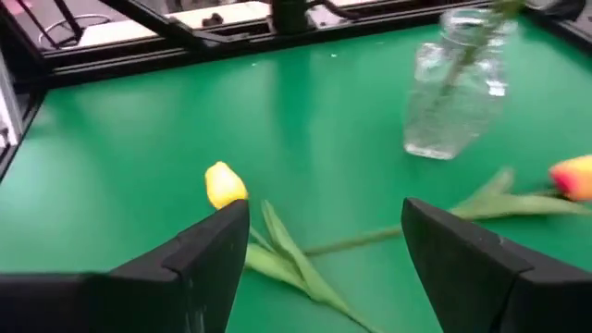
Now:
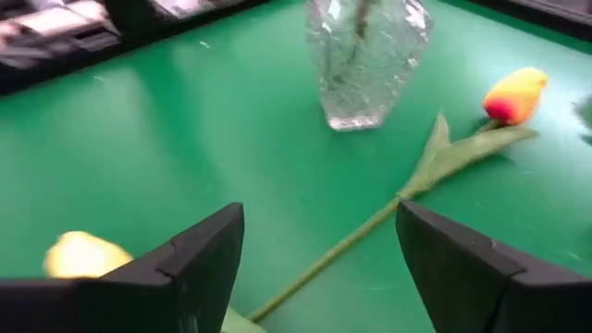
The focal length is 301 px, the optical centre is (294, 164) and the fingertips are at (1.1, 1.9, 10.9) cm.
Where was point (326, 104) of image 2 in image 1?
[407, 133]
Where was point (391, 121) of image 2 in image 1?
[459, 160]
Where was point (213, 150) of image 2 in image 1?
[315, 142]
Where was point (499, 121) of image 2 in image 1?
[558, 192]
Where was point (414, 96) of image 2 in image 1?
[487, 145]
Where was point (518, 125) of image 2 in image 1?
[576, 202]
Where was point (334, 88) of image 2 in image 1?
[416, 123]
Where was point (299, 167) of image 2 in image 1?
[371, 172]
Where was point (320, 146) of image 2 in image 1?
[393, 162]
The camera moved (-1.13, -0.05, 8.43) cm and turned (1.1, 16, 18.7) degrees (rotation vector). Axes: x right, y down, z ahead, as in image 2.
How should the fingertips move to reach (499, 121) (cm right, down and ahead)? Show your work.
Match in image 1: (558, 192)
Lens distortion: small
Without the rotation = (558, 192) rotated by (-1.1, -16, -18.7) degrees = (434, 133)
Shift in x = 434 - 499 = -65 px
Pixels from centre = 434 - 294 = 140 px
Depth = (focal length * move right - pixels from centre * move ahead) / shift = (301 * (-1.13) - 140 * 8.43) / (-65) = (-340.13 - 1180.2) / (-65) = -1520.33 / (-65) = 23.4 cm
Right of the camera = (x - centre x) * depth / focal length = (499 - 294) * 23.4 / 301 = 15.9 cm
Down from the camera = (y - centre y) * depth / focal length = (121 - 164) * 23.4 / 301 = -3.3 cm
Offset = (right, down, depth) - fingertips = (15.9, -3.3, 23.4) - (1.1, 1.9, 10.9) = (14.8, -5.2, 12.5) cm
Between the fingers? no
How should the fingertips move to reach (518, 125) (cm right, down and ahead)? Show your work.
Match in image 1: (576, 202)
Lens distortion: small
Without the rotation = (576, 202) rotated by (-1.1, -16, -18.7) degrees = (448, 137)
Shift in x = 448 - 518 = -70 px
Pixels from centre = 448 - 294 = 154 px
Depth = (focal length * move right - pixels from centre * move ahead) / shift = (301 * (-1.13) - 154 * 8.43) / (-70) = (-340.13 - 1298.22) / (-70) = -1638.35 / (-70) = 23.4 cm
Right of the camera: about 17.6 cm
Down from the camera: about -3.1 cm
Offset = (right, down, depth) - fingertips = (17.6, -3.1, 23.4) - (1.1, 1.9, 10.9) = (16.5, -5.0, 12.5) cm
Between the fingers? no
